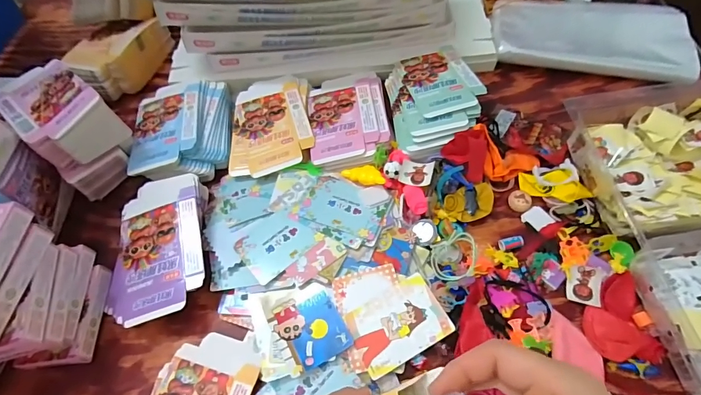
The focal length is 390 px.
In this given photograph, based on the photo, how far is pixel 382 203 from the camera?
427mm

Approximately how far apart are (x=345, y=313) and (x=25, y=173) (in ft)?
1.209

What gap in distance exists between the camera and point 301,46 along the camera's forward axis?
50.8 centimetres

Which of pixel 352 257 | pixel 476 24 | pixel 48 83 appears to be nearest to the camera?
pixel 352 257

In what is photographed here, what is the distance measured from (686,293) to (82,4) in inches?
31.00

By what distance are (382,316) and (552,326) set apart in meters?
0.155

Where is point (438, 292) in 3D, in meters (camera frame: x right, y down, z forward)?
(0.084, 0.091, 0.370)

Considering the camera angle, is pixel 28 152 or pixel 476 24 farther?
pixel 476 24

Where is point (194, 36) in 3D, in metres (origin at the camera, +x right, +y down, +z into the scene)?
(-0.198, -0.204, 0.490)

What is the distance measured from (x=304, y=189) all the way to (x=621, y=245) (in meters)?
0.336

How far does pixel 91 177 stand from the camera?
441mm

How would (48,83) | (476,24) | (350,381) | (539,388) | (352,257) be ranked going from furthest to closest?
(476,24) > (48,83) > (352,257) > (350,381) > (539,388)

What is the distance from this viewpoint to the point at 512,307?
14.06 inches

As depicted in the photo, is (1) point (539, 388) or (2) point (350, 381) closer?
(1) point (539, 388)

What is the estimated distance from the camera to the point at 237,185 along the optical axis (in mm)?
465

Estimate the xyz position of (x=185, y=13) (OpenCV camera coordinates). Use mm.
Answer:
(-202, -225, 473)

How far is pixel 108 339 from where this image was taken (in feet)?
1.275

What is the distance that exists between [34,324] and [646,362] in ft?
1.702

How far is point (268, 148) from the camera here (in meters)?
0.467

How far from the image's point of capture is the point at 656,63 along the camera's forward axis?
1.580ft

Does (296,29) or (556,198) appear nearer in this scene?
(556,198)

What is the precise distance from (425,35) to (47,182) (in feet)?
1.620

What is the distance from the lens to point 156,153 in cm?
45.5
